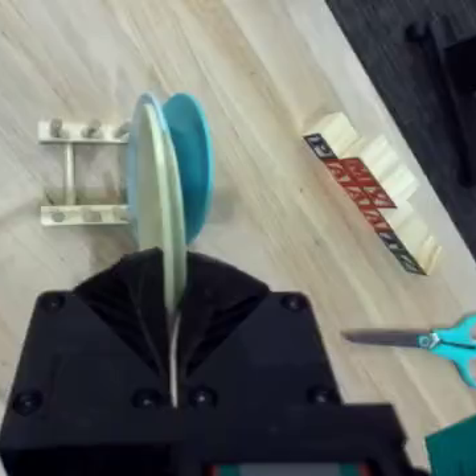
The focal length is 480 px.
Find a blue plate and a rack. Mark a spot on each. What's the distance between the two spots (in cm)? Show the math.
Blue plate: at (189, 151), depth ≈ 33.9 cm
Rack: at (86, 172), depth ≈ 41.2 cm
Offset across the image ≈ 8.5 cm
Depth offset = 41.2 − 33.9 = 7.3 cm
Total distance = √(offset across the image² + depth offset²) = √(8.5² + 7.3²) = 11.2 cm
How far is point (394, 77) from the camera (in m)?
1.49
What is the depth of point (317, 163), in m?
0.47
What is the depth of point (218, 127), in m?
0.44
